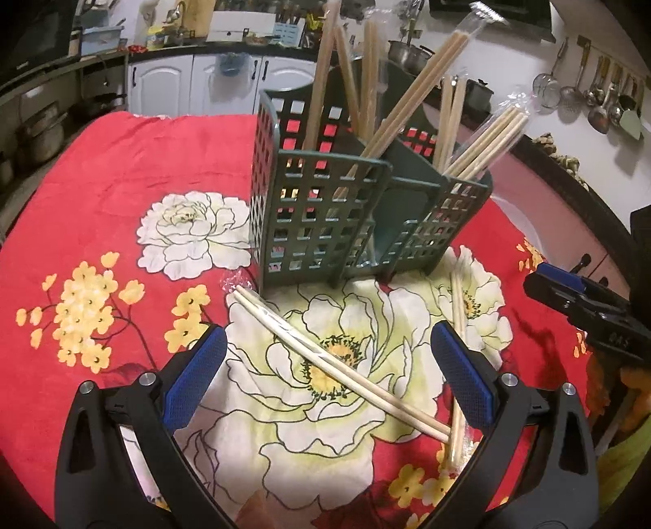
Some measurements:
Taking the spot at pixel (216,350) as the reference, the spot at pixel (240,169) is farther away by 17 centimetres.
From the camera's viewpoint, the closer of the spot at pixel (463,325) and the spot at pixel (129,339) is the spot at pixel (129,339).
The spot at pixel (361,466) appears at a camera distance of 10 centimetres.
